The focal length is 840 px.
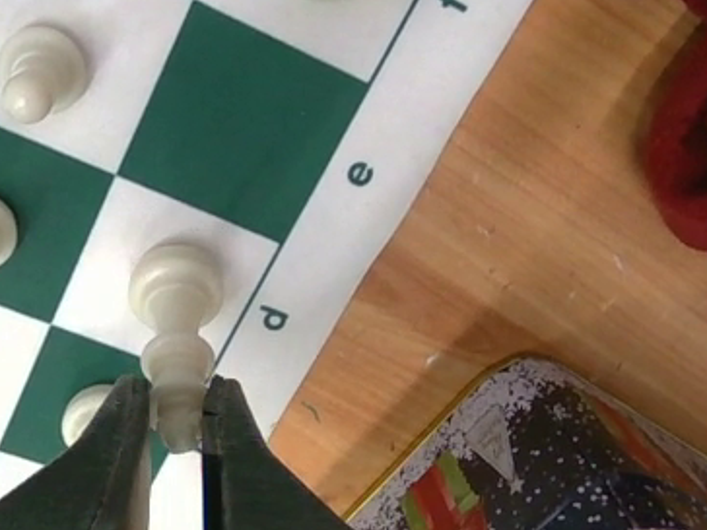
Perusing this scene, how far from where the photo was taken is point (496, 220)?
18.3cm

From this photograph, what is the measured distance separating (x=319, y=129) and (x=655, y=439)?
0.350 ft

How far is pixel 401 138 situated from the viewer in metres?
0.17

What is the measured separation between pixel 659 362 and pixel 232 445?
13.6 cm

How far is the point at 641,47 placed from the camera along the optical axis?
0.17 m

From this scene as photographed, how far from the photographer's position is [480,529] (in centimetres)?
17.5

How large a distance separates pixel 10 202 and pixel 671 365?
6.14 inches

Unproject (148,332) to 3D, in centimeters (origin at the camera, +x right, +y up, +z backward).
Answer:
(-4.5, -1.5, -17.7)

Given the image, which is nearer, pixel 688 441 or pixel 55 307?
pixel 55 307

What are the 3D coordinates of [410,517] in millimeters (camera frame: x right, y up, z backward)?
(12, -58, -194)

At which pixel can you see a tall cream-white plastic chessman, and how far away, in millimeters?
[175, 294], 167 millimeters

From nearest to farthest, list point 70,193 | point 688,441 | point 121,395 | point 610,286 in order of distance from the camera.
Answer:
point 121,395 < point 70,193 < point 610,286 < point 688,441

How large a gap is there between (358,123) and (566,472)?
0.257 feet

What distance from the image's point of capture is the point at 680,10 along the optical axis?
17.1cm

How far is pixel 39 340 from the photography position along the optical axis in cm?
17.2

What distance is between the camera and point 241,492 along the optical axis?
0.291 ft

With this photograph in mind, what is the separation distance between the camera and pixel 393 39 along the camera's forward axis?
0.16 metres

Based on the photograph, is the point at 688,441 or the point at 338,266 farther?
the point at 688,441
